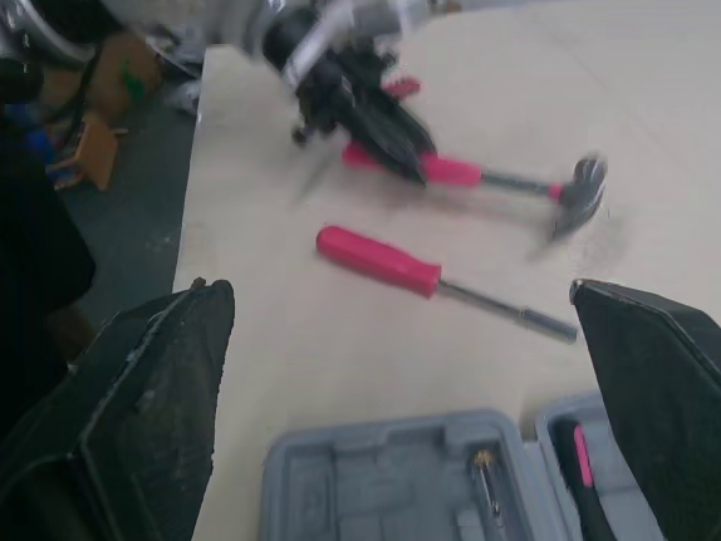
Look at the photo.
[INFO] the spot at pixel (199, 162) vs the spot at pixel (205, 101) farther: spot at pixel (205, 101)
[INFO] the spot at pixel (466, 389) distance to camera (cm): 26
[INFO] the spot at pixel (359, 161) depth from viewpoint (cm): 35
[INFO] the spot at pixel (342, 38) depth (from camera) (cm): 30
[INFO] 3D dist the spot at pixel (342, 38) to the spot at pixel (466, 389) (cm): 22
[INFO] the spot at pixel (303, 352) camera distance (cm): 29
[INFO] the spot at pixel (633, 393) z-depth (cm): 8
[INFO] 3D distance between the spot at pixel (199, 162) and the spot at pixel (633, 393) (cm): 41
